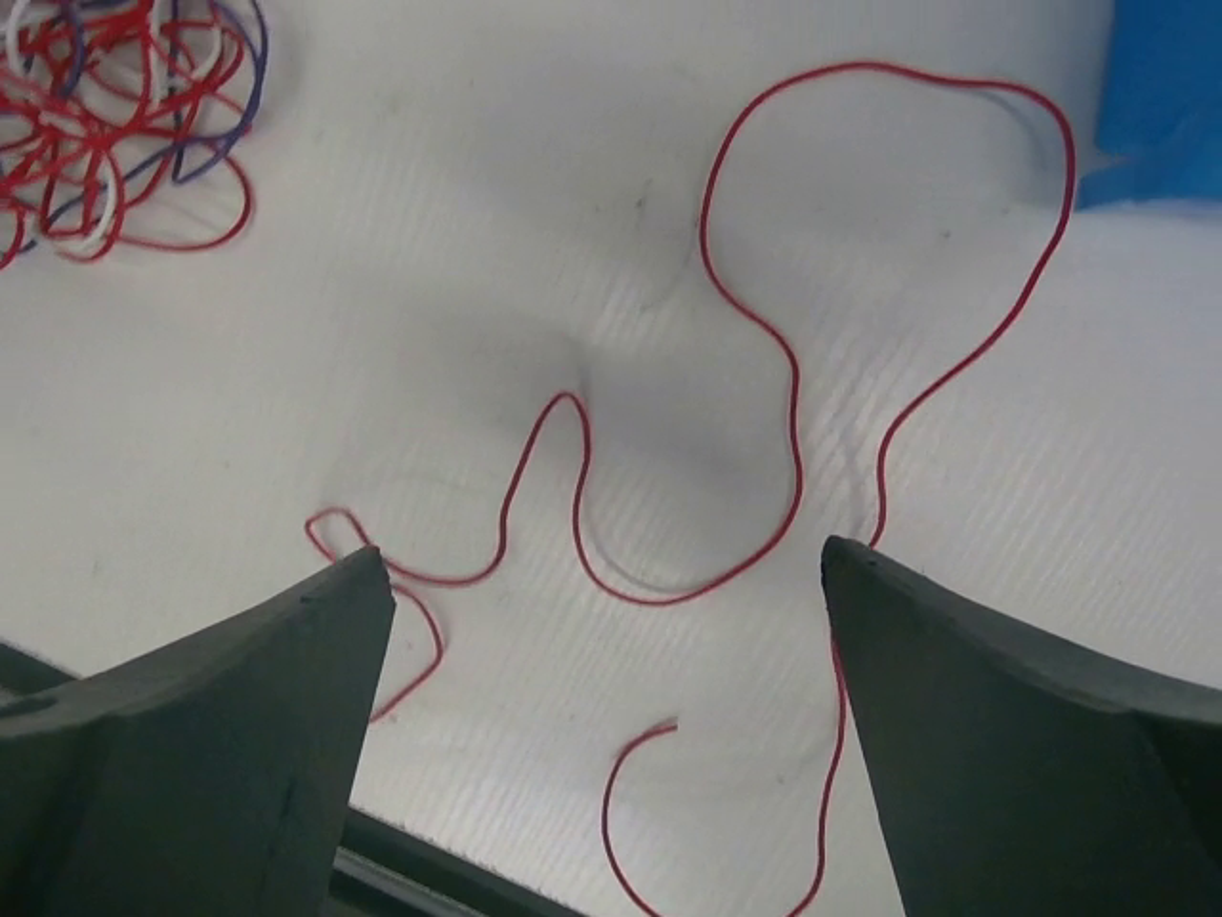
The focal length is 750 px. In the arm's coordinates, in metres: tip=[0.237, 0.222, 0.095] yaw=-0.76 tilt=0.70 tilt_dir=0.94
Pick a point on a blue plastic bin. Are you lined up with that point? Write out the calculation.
Blue plastic bin: at (1165, 96)
Going straight down, the gripper lands at: (639, 473)
Gap right in the picture ≈ 0.120 m
Gap up in the picture ≈ 0.096 m
Picture right, in the arm's axes = (cos(yaw), sin(yaw)) = (cos(-0.76), sin(-0.76)) = (0.725, -0.689)
Picture up, in the arm's axes = (-sin(yaw), cos(yaw)) = (0.689, 0.725)
Move = gap right * picture right + gap up * picture up = 0.120 * (0.725, -0.689) + 0.096 * (0.689, 0.725) = (0.153, -0.013) m
Target = tip + move = (0.237, 0.222) + (0.153, -0.013) = (0.390, 0.209) m
Length of the move = sqrt(0.153^2 + (-0.013)^2) = 0.154 m
Lined up (within 0.02 m)? 0.154 >= 0.02, so no
